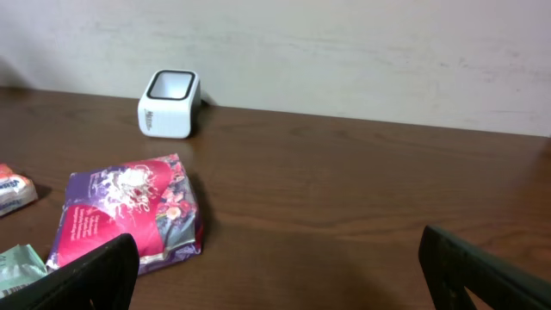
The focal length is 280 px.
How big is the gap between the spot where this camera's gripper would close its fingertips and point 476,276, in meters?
0.057

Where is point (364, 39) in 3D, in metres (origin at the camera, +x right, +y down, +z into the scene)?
(0.175, -0.219, 0.531)

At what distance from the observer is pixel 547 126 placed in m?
0.587

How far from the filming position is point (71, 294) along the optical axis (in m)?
0.065

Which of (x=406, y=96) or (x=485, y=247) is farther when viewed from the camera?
(x=406, y=96)

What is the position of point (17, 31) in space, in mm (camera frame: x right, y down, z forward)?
(-532, -255, 578)

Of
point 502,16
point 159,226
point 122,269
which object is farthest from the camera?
point 502,16

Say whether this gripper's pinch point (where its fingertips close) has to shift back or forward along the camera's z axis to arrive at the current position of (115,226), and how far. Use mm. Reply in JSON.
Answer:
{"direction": "forward", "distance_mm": 143}

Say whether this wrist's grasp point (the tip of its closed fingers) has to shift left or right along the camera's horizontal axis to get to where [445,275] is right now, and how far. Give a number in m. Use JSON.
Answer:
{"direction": "right", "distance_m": 0.052}

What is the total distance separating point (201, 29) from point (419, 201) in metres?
0.489

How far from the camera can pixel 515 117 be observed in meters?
0.584

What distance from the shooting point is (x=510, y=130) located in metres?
0.599

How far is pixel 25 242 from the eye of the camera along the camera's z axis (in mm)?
285

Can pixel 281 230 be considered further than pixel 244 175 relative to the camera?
No

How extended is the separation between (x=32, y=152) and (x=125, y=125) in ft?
0.467

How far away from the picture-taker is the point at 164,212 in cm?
25.6

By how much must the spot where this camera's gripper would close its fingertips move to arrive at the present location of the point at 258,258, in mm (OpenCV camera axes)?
(-14, 73, 193)

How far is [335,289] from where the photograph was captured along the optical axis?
0.865 feet

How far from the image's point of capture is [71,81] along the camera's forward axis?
625mm

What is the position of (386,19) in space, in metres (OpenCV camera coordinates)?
(0.208, -0.247, 0.511)

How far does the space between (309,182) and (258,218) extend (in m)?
0.103

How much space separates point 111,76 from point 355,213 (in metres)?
0.581

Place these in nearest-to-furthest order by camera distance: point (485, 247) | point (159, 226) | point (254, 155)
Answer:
point (159, 226), point (485, 247), point (254, 155)

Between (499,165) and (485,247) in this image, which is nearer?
(485,247)

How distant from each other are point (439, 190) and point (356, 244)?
0.184m

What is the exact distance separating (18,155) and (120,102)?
0.232 metres

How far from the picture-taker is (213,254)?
0.949 ft
